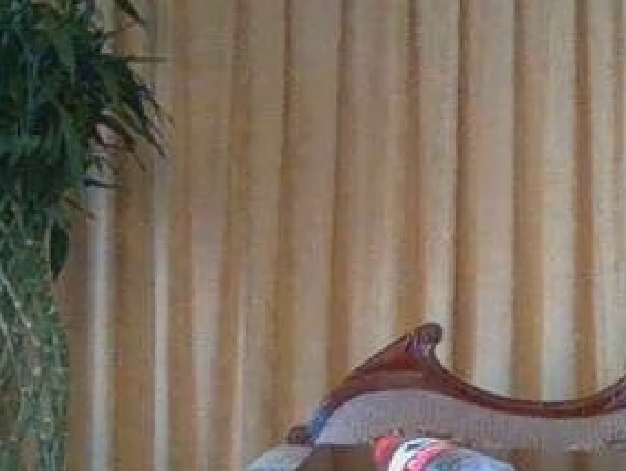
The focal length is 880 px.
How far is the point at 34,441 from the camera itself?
7.316ft

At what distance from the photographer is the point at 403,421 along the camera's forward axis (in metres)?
1.987

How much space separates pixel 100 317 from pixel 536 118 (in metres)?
1.463

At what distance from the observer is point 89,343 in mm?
2722

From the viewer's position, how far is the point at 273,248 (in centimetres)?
268.8

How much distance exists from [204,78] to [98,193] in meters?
0.484

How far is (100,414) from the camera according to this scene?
2702 millimetres

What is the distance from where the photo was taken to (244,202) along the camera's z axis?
2.711 m

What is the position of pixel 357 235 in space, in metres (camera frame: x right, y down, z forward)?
(0.137, 0.004, 2.653)

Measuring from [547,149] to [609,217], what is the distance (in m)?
0.273

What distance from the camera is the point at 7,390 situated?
7.323 ft

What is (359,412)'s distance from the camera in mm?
2042

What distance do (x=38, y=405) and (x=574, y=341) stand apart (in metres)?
1.514

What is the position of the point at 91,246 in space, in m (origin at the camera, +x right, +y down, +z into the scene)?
(-0.687, 0.039, 2.758)

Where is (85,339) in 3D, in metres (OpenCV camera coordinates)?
(-0.704, 0.326, 2.719)

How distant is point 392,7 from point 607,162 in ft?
2.608

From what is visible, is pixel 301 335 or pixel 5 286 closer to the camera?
pixel 5 286

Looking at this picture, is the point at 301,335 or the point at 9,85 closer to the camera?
the point at 9,85

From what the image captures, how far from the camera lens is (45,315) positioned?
214.3cm

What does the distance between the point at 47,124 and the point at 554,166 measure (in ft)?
4.671

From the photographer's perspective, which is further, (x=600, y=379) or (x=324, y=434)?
(x=600, y=379)
